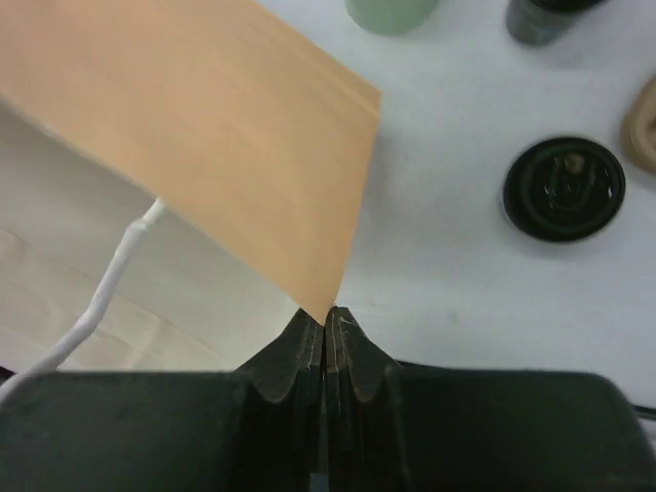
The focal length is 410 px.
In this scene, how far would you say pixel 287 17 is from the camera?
0.457 meters

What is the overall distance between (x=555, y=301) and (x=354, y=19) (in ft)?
1.213

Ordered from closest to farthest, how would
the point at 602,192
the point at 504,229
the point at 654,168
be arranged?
the point at 602,192 < the point at 654,168 < the point at 504,229

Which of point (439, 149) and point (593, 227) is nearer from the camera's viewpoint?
point (593, 227)

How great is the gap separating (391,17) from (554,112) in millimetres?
192

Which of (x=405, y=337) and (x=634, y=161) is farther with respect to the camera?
(x=405, y=337)

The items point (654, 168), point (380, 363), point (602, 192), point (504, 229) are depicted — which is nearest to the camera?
point (380, 363)

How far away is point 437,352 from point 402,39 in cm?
34.1

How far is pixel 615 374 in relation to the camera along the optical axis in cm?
40.3

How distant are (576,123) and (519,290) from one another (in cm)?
18.0

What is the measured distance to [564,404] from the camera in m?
0.031

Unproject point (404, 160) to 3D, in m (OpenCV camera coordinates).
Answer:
(0.085, -0.091, 0.437)

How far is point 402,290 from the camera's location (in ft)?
1.442

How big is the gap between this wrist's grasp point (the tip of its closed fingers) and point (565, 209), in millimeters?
254

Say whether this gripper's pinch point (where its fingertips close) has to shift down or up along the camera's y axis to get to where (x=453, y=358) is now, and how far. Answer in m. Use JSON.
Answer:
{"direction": "down", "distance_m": 0.103}

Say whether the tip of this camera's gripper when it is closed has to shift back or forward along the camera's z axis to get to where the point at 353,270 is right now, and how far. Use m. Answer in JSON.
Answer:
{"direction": "forward", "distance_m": 0.300}

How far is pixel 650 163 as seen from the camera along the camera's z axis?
0.345 meters

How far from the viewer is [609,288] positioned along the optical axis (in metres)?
0.403

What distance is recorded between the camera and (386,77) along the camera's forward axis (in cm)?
43.8

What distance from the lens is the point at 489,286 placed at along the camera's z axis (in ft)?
1.390

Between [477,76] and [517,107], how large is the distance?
0.173ft

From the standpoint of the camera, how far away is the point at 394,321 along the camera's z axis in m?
0.442

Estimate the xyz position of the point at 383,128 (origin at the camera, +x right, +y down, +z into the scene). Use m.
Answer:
(0.063, -0.127, 0.440)

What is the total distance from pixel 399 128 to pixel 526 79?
0.451 ft

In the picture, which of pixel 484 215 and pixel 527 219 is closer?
pixel 527 219

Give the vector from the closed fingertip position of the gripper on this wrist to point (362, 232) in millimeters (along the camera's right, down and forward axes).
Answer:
(43, -32, 297)

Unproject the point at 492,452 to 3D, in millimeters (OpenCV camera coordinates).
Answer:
(12, 15, 29)
